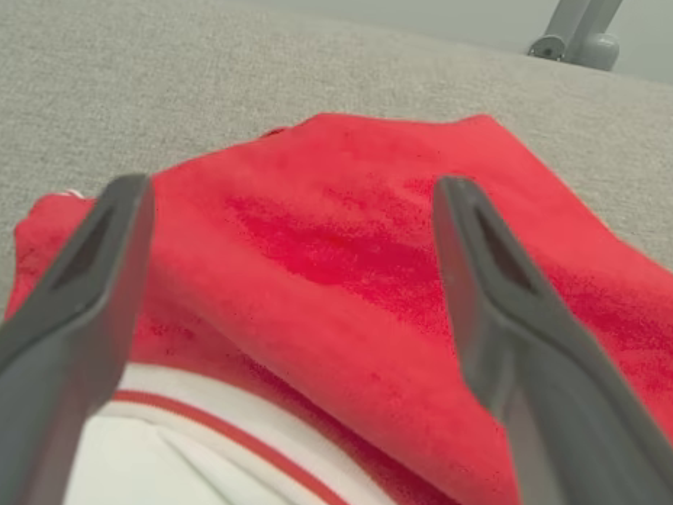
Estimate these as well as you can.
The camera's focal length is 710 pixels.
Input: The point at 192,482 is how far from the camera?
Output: 199 mm.
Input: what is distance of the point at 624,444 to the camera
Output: 73 mm.
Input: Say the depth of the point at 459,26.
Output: 729 mm.
